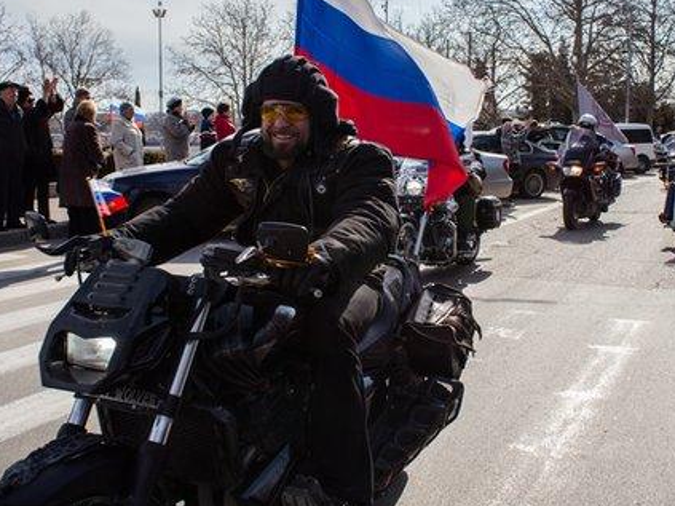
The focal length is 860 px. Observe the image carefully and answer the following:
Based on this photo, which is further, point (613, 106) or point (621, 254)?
point (613, 106)

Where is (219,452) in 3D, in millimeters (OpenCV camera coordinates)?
(-342, 579, 2501)

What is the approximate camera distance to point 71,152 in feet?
37.2

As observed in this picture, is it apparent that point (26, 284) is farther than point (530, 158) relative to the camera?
No

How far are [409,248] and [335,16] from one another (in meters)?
3.70

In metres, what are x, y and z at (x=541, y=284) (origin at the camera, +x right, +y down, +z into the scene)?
(2.17, 0.34, 9.06)

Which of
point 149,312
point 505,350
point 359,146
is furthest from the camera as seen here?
point 505,350

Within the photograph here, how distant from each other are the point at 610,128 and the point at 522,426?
1268cm

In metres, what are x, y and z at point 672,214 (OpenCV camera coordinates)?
(4.71, -0.54, 11.94)

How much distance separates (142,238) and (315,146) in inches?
28.6

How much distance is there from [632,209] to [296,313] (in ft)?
52.9

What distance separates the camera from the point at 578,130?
1460cm

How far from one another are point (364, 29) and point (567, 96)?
51.1 m

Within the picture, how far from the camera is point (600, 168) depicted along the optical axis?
1450 centimetres

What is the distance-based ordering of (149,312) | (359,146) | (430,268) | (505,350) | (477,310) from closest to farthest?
(149,312), (359,146), (505,350), (477,310), (430,268)

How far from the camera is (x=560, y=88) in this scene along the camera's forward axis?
53.7 metres

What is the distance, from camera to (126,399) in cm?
246

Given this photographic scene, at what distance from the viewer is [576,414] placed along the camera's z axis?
195 inches

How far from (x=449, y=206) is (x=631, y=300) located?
7.14ft

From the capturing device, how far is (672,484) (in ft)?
12.9

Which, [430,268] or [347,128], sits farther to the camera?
[430,268]

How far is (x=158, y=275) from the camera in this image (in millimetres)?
2468

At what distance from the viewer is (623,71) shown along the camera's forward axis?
52318 millimetres
